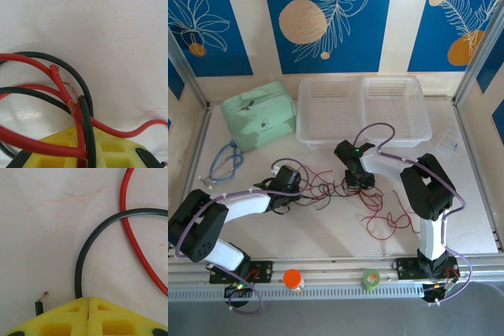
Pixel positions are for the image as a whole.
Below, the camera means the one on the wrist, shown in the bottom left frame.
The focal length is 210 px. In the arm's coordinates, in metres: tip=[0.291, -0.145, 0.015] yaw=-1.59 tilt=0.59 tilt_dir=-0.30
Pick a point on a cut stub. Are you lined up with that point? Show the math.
Cut stub: pixel (39, 305)
Spot straight below the gripper: (87, 307)
Error right in the image ≈ -0.021 m
Error up in the image ≈ 0.003 m
Image right, in the arm's axes = (cos(yaw), sin(yaw)) = (cos(-1.59), sin(-1.59)) = (-0.019, -1.000)
Image up, in the arm's axes = (-sin(yaw), cos(yaw)) = (1.000, -0.019)
Move = error right × image right + error up × image up = -0.021 × (-0.019, -1.000) + 0.003 × (1.000, -0.019) = (0.003, 0.021) m
New position = tip + move = (0.291, -0.145) + (0.003, 0.021) = (0.294, -0.124) m
Length of the move = √(0.003² + 0.021²) = 0.021 m
Lined up (within 0.02 m)? 0.021 ≥ 0.02, so no
